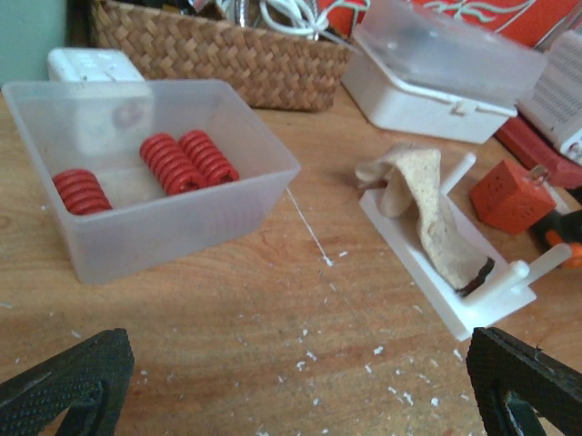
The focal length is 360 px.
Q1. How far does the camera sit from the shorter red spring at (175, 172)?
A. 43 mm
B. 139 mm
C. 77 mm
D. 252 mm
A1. D

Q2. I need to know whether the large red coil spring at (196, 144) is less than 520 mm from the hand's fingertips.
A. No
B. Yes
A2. B

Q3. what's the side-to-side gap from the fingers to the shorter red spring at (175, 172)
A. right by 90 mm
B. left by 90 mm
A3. B

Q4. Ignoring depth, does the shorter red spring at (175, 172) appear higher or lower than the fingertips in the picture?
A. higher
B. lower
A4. A

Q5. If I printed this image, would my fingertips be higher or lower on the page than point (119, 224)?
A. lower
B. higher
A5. A

